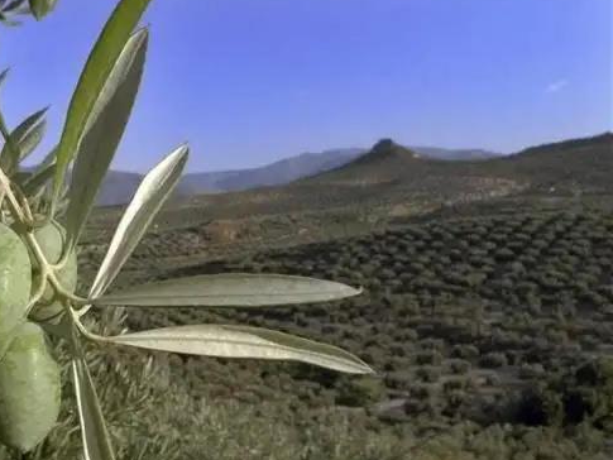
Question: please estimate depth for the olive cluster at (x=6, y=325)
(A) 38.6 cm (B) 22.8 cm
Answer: (B) 22.8 cm

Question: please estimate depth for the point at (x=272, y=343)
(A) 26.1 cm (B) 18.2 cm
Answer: (A) 26.1 cm

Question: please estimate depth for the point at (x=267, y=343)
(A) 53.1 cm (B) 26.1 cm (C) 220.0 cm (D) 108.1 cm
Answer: (B) 26.1 cm

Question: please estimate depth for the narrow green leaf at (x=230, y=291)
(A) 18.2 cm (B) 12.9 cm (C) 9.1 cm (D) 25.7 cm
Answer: (D) 25.7 cm

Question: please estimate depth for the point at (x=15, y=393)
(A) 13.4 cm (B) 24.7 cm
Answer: (B) 24.7 cm

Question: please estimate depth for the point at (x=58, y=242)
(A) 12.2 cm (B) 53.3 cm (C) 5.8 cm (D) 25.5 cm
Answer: (D) 25.5 cm

